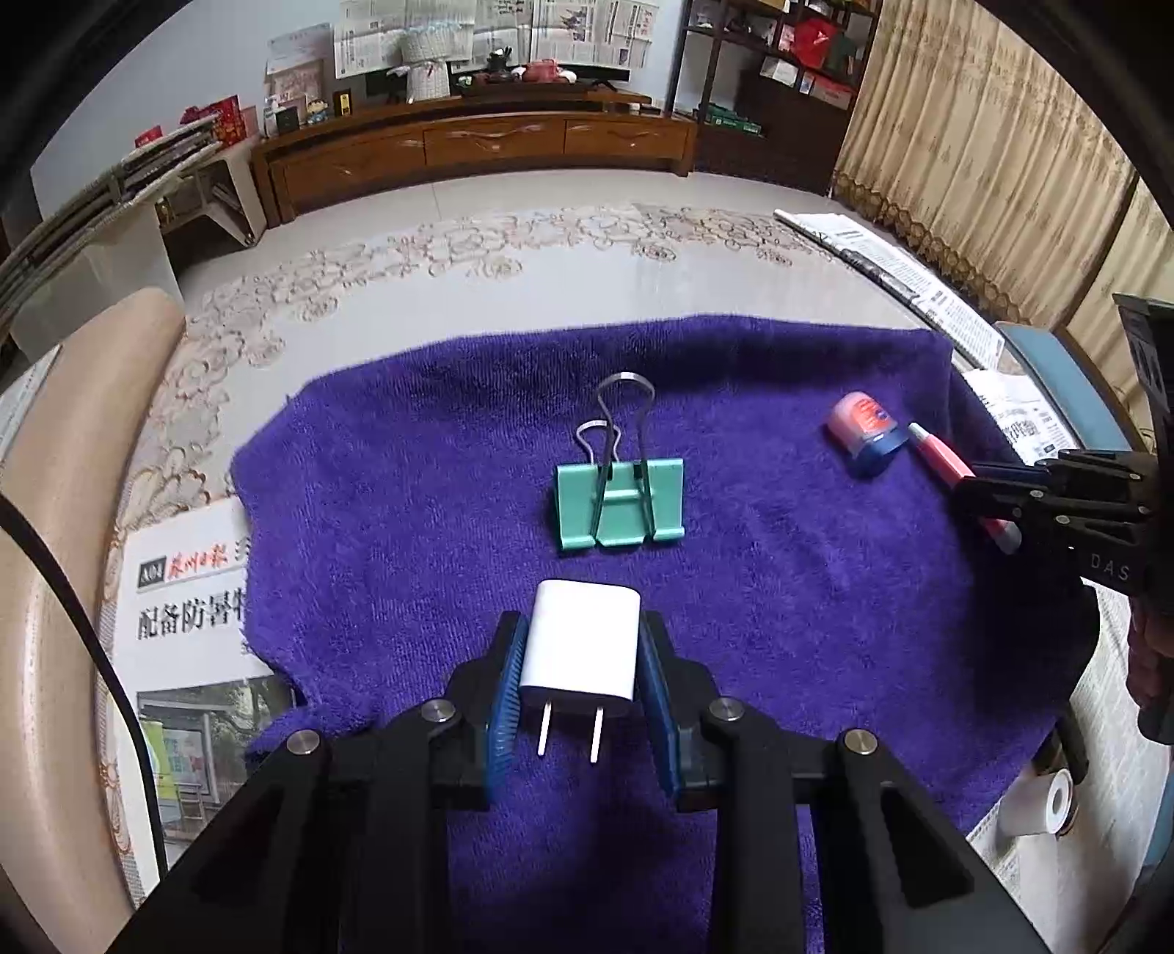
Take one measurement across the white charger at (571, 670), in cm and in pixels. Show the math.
True size ≈ 2.6 cm
Opposite edges: (522, 664), (634, 678)
Size in pixels = √((634 - 522)² + (678 - 664)²) = 113 px
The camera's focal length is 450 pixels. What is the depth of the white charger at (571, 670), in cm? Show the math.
Depth = focal length × true size / size in pixels = 450 × 2.6 / 113 = 10.4 cm
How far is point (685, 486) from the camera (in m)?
0.161
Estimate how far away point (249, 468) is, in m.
0.122
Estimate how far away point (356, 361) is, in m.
0.194
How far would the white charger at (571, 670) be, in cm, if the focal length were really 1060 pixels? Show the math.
Depth = focal length × true size / size in pixels = 1060 × 2.6 / 113 = 24.4 cm
